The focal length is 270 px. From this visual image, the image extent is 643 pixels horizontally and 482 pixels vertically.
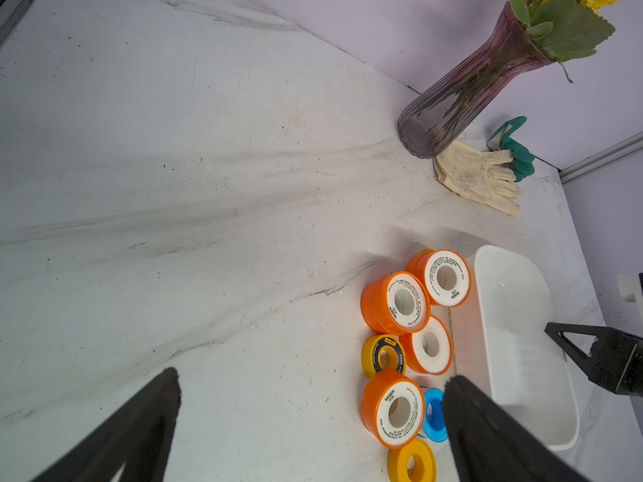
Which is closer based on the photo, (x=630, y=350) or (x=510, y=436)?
(x=510, y=436)

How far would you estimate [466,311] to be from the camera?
39.5cm

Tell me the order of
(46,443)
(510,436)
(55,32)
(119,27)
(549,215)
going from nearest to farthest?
(510,436)
(46,443)
(55,32)
(119,27)
(549,215)

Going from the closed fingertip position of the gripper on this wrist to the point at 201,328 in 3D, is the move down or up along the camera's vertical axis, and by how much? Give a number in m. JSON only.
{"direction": "down", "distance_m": 0.033}

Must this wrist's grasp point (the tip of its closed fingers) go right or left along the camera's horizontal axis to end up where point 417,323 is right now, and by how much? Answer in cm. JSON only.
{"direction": "right", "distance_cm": 11.8}

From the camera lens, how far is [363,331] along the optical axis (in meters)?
0.354

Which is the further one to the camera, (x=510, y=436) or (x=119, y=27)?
(x=119, y=27)

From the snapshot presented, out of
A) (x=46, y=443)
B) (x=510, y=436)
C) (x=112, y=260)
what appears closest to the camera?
(x=510, y=436)

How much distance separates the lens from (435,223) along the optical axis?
48.1 cm

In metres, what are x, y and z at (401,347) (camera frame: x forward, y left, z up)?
(0.350, -0.103, -0.128)

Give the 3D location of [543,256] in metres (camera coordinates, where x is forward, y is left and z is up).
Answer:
(0.607, -0.500, -0.033)

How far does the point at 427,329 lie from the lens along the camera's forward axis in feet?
1.216

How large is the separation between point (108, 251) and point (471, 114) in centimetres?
51.9

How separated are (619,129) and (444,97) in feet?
1.874

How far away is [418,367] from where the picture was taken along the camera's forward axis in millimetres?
352

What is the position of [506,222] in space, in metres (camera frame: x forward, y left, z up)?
(0.582, -0.399, 0.038)

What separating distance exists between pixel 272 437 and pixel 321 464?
61 millimetres

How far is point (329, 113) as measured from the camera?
44.9 centimetres

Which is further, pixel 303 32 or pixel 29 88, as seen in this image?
pixel 303 32

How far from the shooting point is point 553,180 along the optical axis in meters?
0.753

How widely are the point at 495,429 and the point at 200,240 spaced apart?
29.4cm

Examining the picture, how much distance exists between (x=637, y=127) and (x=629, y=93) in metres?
0.138

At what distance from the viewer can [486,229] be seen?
54.2cm

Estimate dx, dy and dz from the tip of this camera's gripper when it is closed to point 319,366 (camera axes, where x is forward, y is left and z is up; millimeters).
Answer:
(218, 3, -87)

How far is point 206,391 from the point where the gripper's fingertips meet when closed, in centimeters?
21.5

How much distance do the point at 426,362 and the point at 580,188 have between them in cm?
78.7

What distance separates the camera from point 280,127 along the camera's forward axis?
39.6 centimetres
